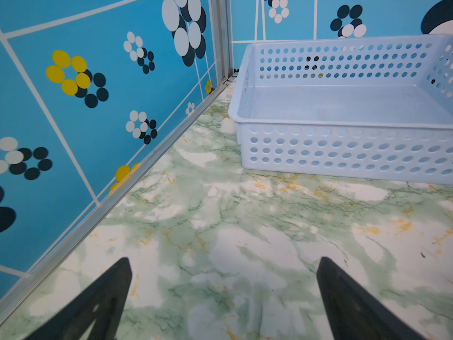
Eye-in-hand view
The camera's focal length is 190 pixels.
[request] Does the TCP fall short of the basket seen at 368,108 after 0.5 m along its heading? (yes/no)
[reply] No.
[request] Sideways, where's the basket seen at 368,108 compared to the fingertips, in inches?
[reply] It's 10.2 in to the right.
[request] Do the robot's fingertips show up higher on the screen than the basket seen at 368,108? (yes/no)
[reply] No.
